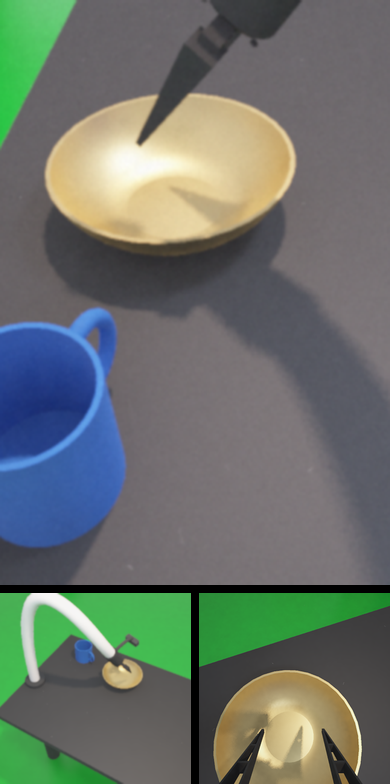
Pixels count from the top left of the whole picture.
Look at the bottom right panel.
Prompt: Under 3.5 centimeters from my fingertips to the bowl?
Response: No

